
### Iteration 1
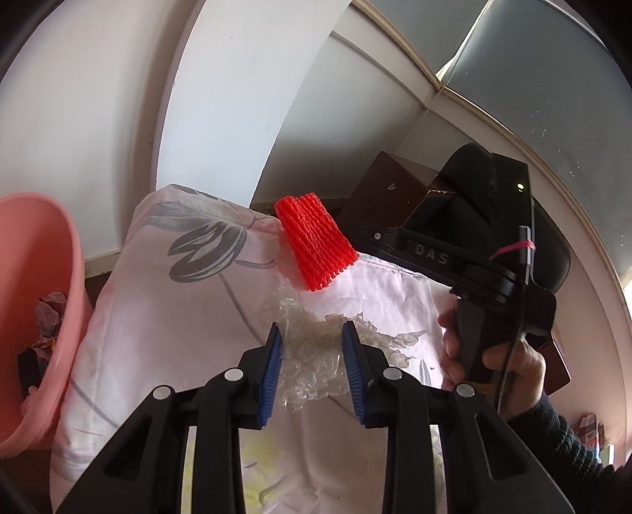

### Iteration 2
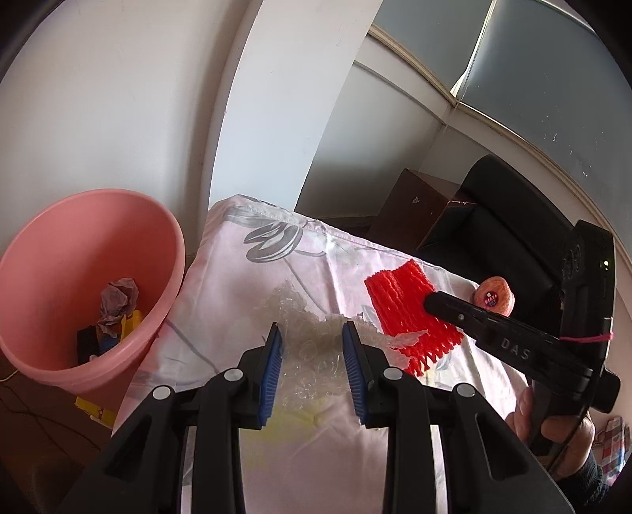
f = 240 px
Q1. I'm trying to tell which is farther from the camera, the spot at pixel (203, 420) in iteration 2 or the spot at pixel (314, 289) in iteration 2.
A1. The spot at pixel (314, 289) in iteration 2.

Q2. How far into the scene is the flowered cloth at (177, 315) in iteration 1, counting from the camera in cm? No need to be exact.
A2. 16 centimeters.

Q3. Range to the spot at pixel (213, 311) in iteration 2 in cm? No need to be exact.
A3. 19 centimeters.

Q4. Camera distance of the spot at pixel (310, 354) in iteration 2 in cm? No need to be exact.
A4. 13 centimeters.

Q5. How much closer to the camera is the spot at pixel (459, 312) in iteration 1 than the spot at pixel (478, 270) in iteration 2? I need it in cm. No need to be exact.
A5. 73 centimeters.

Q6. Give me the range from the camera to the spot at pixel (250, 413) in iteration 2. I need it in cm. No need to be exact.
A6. 6 centimeters.

